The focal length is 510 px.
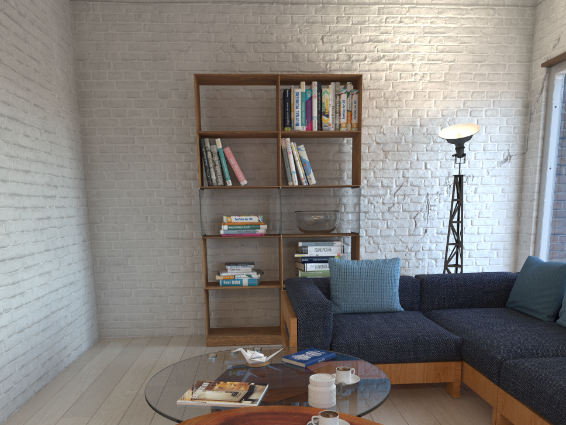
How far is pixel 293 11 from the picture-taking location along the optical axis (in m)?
4.67

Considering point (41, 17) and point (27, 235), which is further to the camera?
point (41, 17)

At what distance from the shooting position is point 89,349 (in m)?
4.19

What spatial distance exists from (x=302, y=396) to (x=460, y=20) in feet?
12.8

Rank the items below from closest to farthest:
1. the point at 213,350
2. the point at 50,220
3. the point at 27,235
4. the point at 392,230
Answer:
1. the point at 27,235
2. the point at 50,220
3. the point at 213,350
4. the point at 392,230

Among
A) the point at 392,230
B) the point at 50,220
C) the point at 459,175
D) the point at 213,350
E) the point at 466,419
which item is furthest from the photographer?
the point at 392,230

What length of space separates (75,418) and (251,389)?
134 cm

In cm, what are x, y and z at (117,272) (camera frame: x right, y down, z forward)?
(-150, 54, 459)

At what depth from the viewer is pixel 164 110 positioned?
15.1ft

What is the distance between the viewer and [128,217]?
460cm

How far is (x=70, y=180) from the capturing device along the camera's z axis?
4.17 meters

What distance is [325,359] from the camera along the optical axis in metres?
2.45

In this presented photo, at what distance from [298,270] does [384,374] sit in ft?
7.69

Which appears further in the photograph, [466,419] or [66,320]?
[66,320]

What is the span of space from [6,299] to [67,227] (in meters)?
1.16

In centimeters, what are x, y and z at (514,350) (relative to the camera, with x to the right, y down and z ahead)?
(122, 72, 259)

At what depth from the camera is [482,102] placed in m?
4.77

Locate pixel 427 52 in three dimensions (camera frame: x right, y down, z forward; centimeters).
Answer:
(125, -135, 474)

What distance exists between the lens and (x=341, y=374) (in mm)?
2114

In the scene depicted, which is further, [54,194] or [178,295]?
[178,295]

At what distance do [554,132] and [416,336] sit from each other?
2.54 m

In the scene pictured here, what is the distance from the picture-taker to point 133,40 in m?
4.59

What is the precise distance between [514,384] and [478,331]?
691 millimetres
